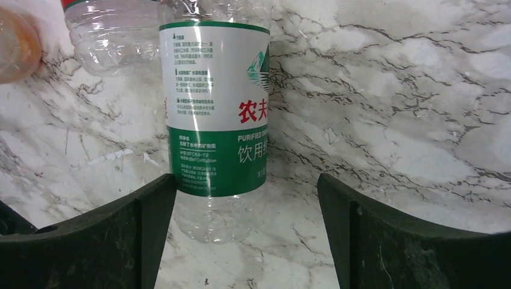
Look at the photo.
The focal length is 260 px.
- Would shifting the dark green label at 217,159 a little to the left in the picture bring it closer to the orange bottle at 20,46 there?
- Yes
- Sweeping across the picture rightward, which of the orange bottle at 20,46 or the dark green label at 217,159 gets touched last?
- The dark green label
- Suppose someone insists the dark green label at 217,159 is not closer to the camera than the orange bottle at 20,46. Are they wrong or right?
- Wrong
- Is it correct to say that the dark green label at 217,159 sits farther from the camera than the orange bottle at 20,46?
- No
